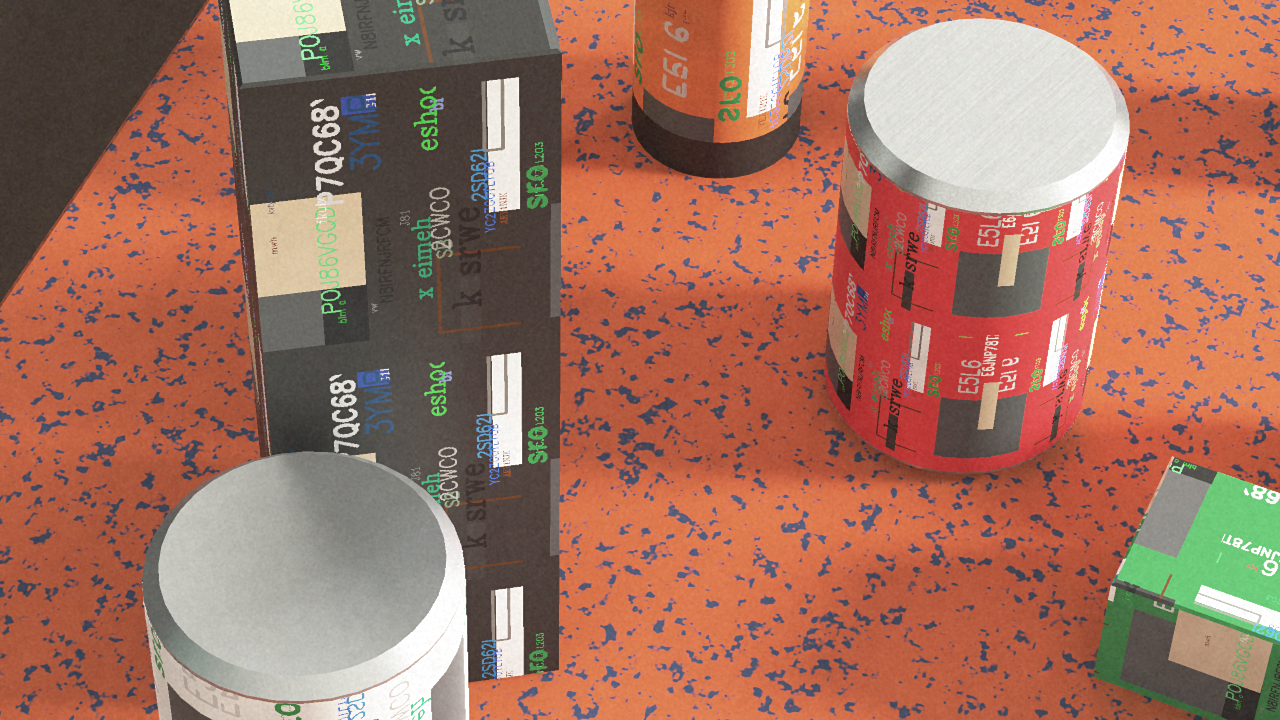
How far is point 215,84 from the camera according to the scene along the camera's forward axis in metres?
1.05

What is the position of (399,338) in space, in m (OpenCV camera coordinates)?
(-0.056, -0.005, 0.796)

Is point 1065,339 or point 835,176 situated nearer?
point 1065,339

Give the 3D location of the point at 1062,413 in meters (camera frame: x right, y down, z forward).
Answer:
(0.117, 0.015, 0.945)

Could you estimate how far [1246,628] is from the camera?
86.5cm

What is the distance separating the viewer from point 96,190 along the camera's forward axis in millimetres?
1020

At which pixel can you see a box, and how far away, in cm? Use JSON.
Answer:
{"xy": [413, 269], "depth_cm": 78.0}

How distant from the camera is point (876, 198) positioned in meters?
0.89

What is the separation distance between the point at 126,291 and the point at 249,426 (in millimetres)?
65

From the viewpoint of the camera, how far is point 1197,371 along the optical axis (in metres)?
0.98

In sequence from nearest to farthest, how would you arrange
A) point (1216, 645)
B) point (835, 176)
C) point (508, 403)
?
point (508, 403)
point (1216, 645)
point (835, 176)

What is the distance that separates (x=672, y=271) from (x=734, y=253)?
2.0 centimetres

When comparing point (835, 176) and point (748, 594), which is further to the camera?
point (835, 176)

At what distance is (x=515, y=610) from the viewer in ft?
2.88

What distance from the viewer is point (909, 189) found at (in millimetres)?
875

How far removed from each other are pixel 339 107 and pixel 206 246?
274mm

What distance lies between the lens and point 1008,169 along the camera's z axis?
87.6 centimetres

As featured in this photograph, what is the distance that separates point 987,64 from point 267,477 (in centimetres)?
23.2
